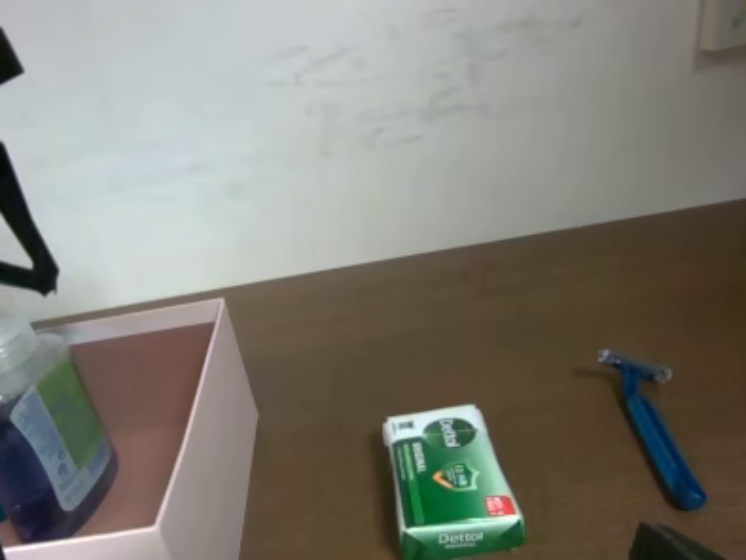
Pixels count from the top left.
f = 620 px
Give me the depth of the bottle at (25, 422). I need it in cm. 32.3 centimetres
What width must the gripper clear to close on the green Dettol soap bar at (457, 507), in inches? 2.1 inches
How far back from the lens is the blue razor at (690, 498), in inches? 11.4 inches
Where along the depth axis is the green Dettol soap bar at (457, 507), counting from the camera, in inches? 11.4 inches
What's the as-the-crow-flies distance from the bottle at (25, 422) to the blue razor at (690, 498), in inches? 13.1 inches
